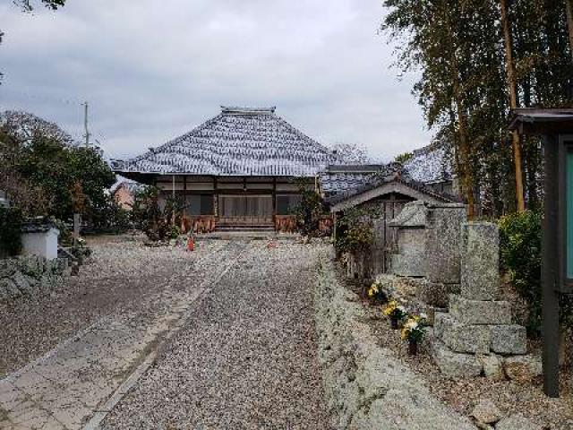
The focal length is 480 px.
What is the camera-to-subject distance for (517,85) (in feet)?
31.6

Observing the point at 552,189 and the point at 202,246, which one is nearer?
the point at 552,189

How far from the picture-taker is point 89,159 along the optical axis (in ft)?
86.8

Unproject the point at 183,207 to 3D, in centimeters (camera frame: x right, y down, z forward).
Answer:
(-475, -35, 2233)

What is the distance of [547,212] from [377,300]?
3468 millimetres

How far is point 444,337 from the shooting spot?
14.0 feet

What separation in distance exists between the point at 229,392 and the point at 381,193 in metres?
6.35

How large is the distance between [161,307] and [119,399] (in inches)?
165

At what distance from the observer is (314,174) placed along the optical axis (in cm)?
2423

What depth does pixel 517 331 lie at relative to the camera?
159 inches

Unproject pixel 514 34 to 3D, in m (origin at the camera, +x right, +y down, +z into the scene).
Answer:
(4.66, -3.69, 9.85)

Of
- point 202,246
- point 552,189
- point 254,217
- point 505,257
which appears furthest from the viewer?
point 254,217

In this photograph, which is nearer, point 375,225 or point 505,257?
point 505,257

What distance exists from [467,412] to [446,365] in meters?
0.63

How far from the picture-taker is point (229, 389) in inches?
216

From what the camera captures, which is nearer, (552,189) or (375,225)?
(552,189)

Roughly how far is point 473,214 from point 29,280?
33.7ft

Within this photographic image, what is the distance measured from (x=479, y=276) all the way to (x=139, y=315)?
21.1 ft

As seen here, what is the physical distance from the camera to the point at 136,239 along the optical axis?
2230 centimetres

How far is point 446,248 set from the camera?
215 inches

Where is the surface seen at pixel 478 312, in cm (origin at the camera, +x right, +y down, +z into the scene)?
(165, 83, 413)

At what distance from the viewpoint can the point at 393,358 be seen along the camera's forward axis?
172 inches

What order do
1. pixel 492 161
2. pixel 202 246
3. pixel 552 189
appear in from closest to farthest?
pixel 552 189 → pixel 492 161 → pixel 202 246
